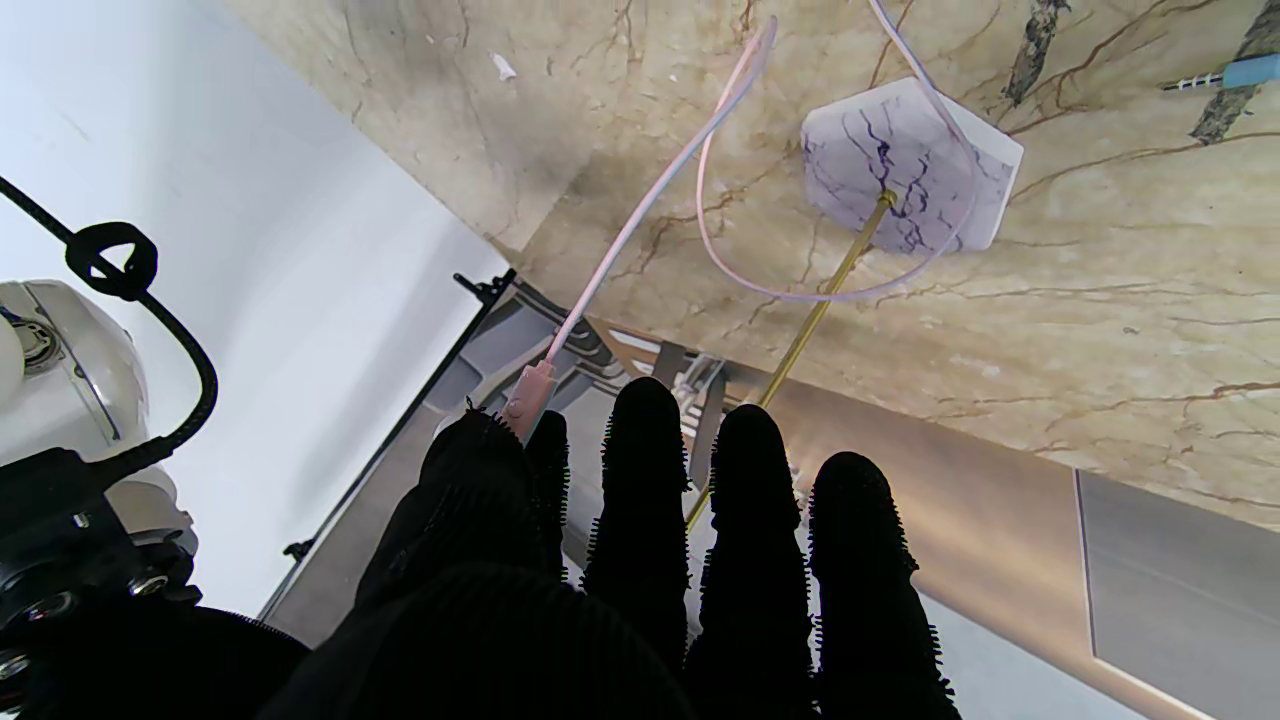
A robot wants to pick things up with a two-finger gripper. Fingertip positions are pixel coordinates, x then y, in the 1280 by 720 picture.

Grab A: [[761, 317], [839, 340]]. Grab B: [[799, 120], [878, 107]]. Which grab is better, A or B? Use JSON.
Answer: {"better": "A", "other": "finger_hits_object"}

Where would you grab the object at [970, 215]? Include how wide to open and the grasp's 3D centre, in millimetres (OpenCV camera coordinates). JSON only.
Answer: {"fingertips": [[778, 315], [834, 346]], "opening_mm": 26, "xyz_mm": [77, -20, 232]}

